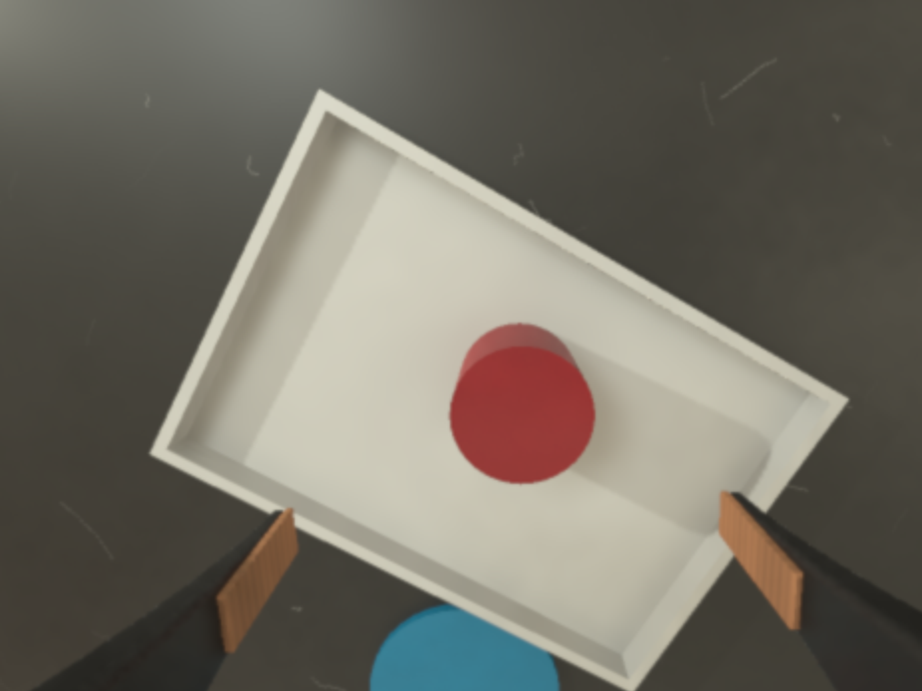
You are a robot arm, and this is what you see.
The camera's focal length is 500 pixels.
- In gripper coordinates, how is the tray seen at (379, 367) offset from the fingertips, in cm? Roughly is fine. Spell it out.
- Five centimetres to the left, two centimetres up and nine centimetres forward.
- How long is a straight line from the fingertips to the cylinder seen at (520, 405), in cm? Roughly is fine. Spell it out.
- Five centimetres.
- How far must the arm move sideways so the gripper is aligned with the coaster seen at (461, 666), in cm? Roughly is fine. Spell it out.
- Two centimetres to the left.
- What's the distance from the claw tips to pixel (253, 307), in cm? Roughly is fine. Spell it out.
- Fourteen centimetres.
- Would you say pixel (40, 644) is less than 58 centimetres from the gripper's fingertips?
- Yes.
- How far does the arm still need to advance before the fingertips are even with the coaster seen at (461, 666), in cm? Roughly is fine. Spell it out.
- Nine centimetres.
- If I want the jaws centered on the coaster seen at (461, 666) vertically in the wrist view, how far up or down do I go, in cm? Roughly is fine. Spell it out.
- Thirteen centimetres down.
